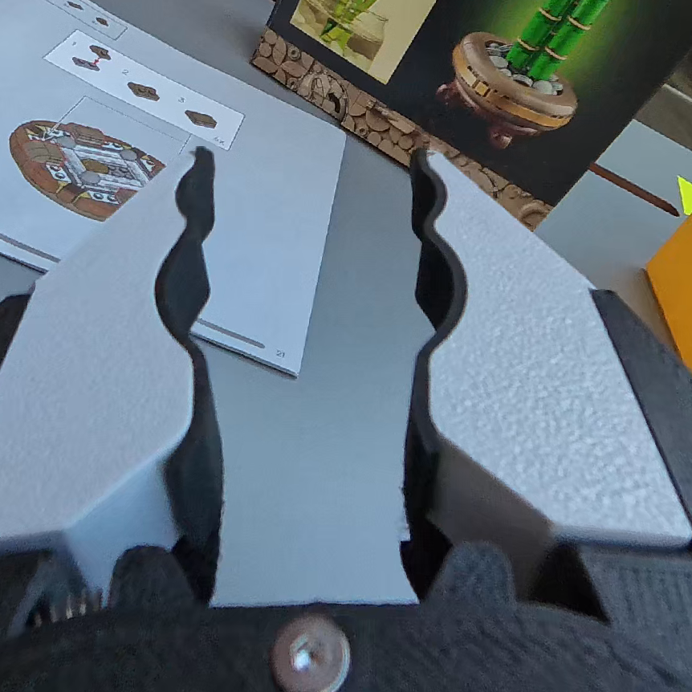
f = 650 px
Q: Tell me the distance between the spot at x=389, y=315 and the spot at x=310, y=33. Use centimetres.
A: 16.8 cm.
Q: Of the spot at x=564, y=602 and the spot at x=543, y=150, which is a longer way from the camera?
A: The spot at x=543, y=150.
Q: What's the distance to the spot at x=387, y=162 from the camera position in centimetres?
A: 35.5 cm.
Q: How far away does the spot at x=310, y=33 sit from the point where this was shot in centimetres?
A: 32.6 cm.
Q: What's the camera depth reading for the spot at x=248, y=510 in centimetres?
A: 20.1 cm.
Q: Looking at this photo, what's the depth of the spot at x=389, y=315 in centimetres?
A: 28.0 cm.
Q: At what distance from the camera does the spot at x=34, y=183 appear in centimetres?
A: 22.7 cm.
